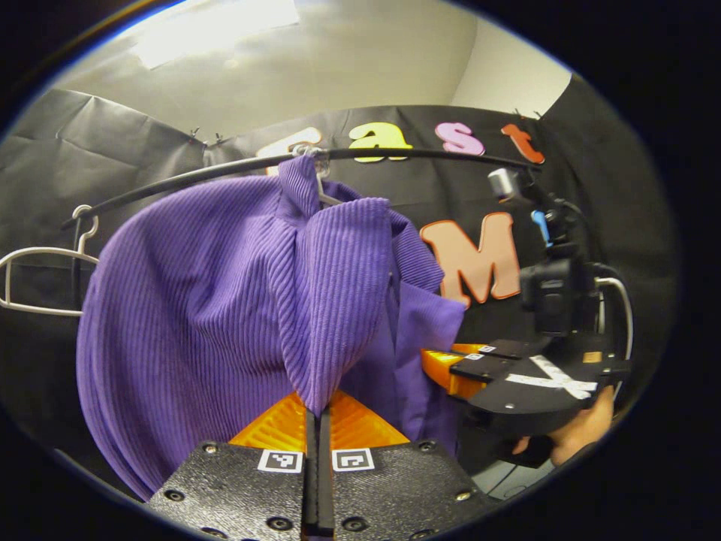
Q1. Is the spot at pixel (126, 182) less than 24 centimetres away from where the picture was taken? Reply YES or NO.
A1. NO.

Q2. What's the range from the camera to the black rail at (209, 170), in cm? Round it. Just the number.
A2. 23

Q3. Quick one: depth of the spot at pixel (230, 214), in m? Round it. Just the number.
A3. 0.14

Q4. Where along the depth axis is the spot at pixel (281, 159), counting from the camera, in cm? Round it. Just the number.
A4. 25

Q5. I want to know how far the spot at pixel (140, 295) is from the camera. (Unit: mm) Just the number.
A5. 93

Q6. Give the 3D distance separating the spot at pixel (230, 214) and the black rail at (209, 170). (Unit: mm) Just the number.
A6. 158

